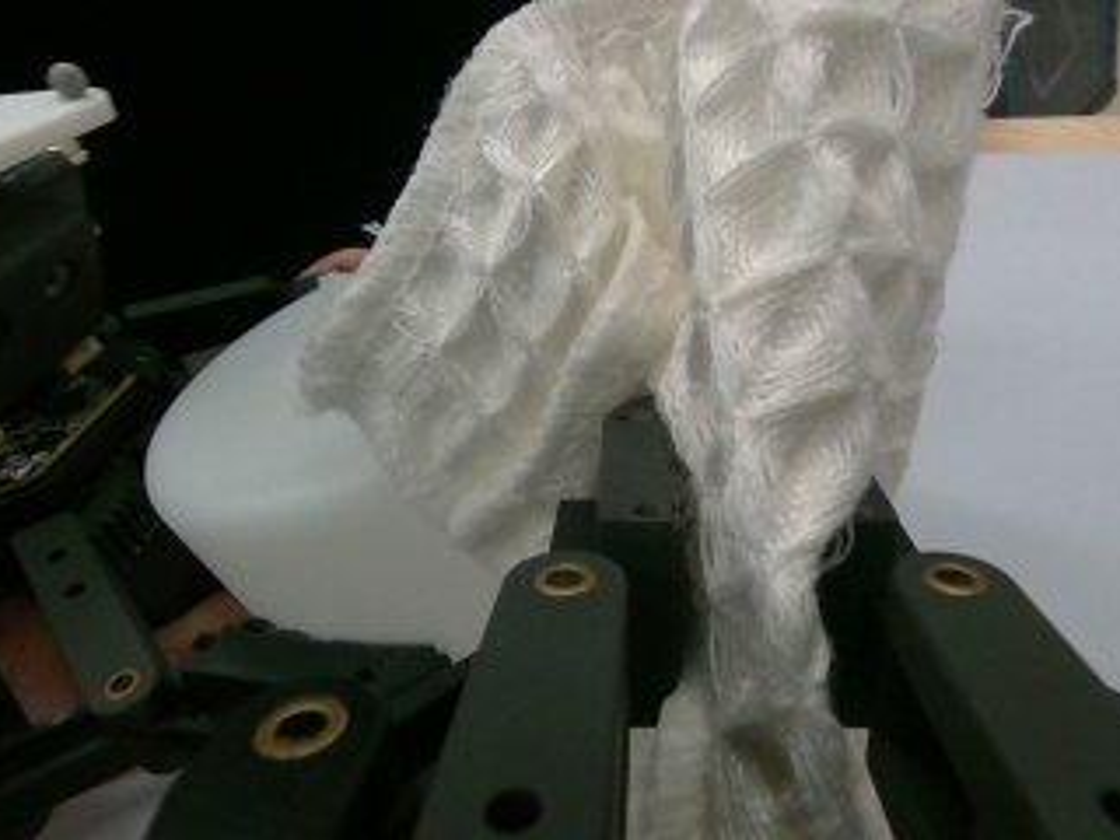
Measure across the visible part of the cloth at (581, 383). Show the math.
Real size ≈ 7.8 cm
Opposite edges: (317, 343), (912, 434)
Size in the image = √((912 - 317)² + (434 - 343)²) = 602 px
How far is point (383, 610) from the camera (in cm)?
13.3
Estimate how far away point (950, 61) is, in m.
0.078
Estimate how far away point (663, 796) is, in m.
0.080
